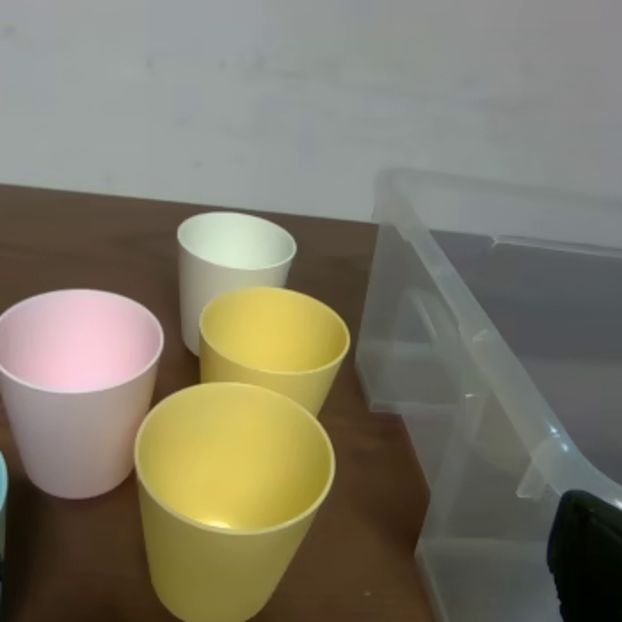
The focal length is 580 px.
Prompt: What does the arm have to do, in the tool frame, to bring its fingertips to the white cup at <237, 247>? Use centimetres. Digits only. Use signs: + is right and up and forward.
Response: -1.8, -5.5, 30.1

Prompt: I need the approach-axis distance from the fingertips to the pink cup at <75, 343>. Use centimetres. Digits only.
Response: 18.8

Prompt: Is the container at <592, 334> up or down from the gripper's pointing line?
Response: down

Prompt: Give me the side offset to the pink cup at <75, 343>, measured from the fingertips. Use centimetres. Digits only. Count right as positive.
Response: -9.6

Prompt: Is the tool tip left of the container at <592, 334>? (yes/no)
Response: Yes

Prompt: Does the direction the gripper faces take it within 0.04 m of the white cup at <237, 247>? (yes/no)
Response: No

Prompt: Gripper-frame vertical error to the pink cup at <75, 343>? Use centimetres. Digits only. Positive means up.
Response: -6.8

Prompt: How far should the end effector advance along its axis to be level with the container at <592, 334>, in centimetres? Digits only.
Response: 32.5

